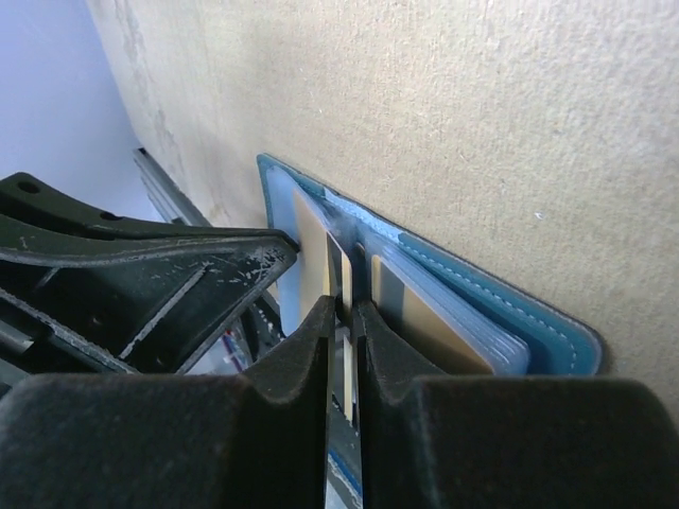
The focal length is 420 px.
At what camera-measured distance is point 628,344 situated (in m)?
0.07

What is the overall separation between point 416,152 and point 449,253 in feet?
0.09

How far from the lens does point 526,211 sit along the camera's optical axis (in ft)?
0.27

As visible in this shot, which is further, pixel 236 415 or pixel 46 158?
pixel 46 158

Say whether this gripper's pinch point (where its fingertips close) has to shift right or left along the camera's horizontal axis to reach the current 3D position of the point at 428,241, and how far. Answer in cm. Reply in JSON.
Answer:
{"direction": "right", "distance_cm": 2.3}

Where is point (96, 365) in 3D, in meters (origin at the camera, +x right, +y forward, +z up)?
(-0.100, 0.164, -0.042)

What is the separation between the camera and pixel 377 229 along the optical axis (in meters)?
0.13

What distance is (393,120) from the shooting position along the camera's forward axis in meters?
0.11

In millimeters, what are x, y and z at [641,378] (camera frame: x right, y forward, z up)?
(54, 76, -22)

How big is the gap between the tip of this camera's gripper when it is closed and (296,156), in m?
0.06

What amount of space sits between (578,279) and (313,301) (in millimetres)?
122

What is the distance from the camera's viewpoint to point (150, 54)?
0.986ft

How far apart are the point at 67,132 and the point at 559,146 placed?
62.1 cm

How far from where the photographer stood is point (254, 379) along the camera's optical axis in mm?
75

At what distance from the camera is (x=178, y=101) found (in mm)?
283

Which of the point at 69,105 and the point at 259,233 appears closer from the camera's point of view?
the point at 259,233

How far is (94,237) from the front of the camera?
16.7cm

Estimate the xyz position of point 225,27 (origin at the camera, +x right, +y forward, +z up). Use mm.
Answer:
(-50, 171, 96)

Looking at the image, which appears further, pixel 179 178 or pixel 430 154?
pixel 179 178

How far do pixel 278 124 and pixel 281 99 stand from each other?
13 mm

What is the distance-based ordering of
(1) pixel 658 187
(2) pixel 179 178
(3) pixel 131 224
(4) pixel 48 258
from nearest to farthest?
(1) pixel 658 187, (4) pixel 48 258, (3) pixel 131 224, (2) pixel 179 178

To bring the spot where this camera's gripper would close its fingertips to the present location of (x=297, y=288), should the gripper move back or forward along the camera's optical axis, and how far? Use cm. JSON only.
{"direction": "forward", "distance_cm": 4.7}

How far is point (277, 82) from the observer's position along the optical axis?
0.497 ft

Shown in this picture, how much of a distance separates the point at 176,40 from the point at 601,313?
0.830ft

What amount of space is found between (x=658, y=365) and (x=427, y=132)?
0.07m

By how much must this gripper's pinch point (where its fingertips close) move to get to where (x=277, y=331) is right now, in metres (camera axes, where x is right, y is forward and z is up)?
(-0.047, 0.142, -0.034)

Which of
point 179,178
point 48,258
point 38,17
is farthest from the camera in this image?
point 38,17
